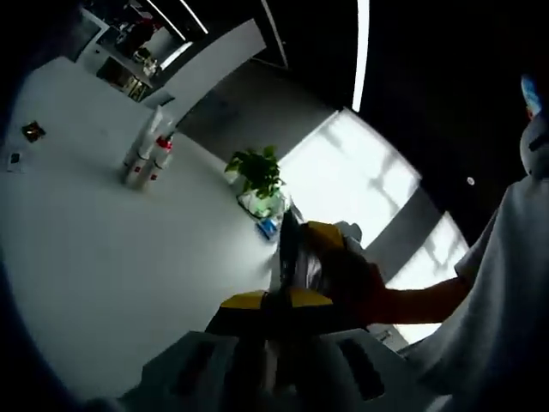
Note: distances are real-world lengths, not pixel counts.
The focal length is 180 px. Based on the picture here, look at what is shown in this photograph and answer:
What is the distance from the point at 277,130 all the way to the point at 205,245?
8.659ft

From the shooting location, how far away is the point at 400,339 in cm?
181.5

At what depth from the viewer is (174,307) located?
22.0 centimetres

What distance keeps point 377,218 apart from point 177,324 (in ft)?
8.567

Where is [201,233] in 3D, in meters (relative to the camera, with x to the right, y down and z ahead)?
(-0.212, 0.075, 0.468)

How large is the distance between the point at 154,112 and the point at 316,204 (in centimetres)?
239.2

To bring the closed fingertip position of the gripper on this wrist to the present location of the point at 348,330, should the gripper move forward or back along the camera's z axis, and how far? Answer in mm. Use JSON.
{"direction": "back", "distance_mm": 68}

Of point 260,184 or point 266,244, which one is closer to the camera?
point 266,244

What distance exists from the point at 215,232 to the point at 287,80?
3.360 metres

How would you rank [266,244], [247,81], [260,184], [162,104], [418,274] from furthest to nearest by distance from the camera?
1. [247,81]
2. [418,274]
3. [162,104]
4. [260,184]
5. [266,244]

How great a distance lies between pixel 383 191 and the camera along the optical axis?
2.329 meters

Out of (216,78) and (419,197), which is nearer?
(419,197)

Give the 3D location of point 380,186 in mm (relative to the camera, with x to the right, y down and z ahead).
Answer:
(1494, -277, 2352)

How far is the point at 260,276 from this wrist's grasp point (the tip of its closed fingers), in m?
0.467

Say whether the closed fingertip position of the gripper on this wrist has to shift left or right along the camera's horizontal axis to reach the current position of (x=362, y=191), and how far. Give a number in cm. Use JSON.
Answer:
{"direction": "right", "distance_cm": 120.9}

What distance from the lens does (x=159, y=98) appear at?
4.084ft

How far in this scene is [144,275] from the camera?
21.5cm

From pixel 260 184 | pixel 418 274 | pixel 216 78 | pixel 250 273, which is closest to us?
pixel 250 273

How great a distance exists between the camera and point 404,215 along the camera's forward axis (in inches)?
86.52

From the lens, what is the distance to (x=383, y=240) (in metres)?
2.224

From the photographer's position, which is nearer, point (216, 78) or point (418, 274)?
point (418, 274)

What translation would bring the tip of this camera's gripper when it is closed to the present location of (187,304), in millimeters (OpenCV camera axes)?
(-151, 116, 124)

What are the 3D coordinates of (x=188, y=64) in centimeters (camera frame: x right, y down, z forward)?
(-130.6, -205.0, 181.3)

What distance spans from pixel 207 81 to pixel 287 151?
1.792 m

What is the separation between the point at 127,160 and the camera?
0.294 m

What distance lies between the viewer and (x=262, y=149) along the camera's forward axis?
108.04 inches

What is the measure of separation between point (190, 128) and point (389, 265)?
163.96 inches
